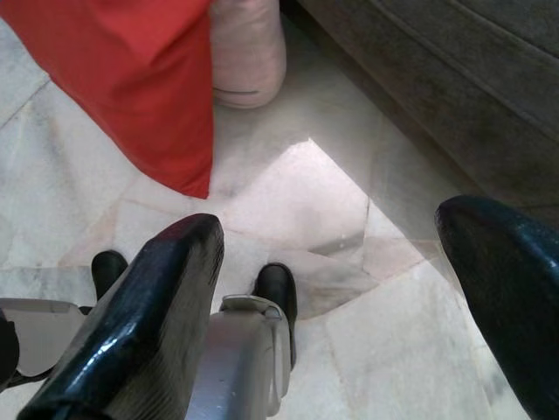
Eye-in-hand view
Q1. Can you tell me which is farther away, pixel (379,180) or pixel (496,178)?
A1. pixel (379,180)

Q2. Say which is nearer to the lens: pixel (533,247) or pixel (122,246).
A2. pixel (533,247)

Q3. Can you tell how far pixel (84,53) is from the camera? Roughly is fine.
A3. 34 cm

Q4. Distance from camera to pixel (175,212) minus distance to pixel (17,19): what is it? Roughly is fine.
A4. 24 cm

